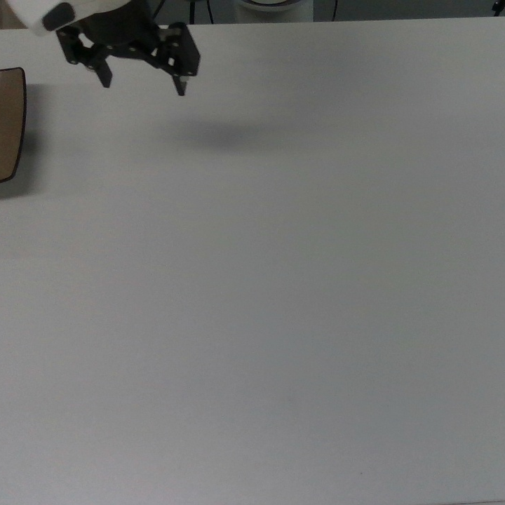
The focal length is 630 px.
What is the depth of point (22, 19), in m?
0.575
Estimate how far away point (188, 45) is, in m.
0.700
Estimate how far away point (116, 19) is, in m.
0.624
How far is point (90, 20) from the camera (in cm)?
62.2
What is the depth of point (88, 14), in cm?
61.4
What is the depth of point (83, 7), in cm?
58.7
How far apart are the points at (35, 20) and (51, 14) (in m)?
0.015
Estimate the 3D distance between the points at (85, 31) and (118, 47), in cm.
5.3
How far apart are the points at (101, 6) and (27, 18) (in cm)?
6.7
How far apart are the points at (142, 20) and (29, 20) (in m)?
0.117
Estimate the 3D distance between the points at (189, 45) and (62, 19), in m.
0.148
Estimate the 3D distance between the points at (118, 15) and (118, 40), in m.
0.032
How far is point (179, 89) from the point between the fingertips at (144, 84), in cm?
5.1
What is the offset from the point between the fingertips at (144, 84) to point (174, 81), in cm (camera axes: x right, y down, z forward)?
4.6, 0.5, -3.2
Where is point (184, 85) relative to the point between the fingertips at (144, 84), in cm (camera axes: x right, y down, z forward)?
5.4, 0.6, -1.9
